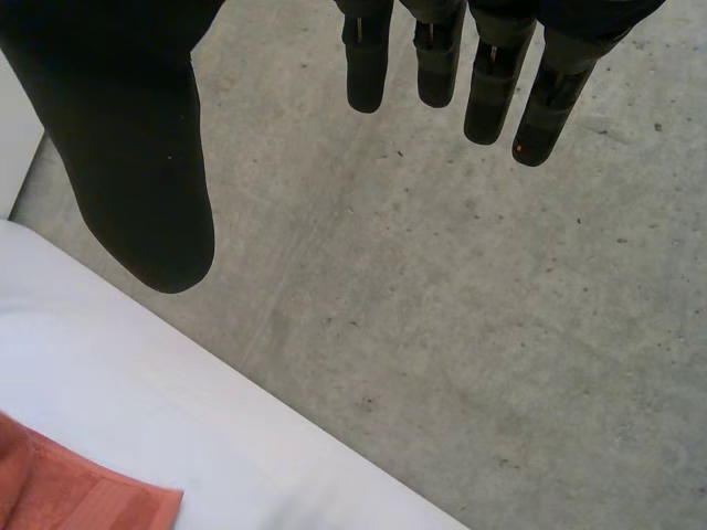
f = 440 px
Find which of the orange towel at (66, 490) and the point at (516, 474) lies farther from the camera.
the point at (516, 474)
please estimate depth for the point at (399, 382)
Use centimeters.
about 63.8 cm
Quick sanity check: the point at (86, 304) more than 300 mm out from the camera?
yep
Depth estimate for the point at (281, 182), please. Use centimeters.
about 70.0 cm
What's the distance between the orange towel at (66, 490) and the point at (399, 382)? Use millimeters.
about 419 mm
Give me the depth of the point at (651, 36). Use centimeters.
about 56.1 cm
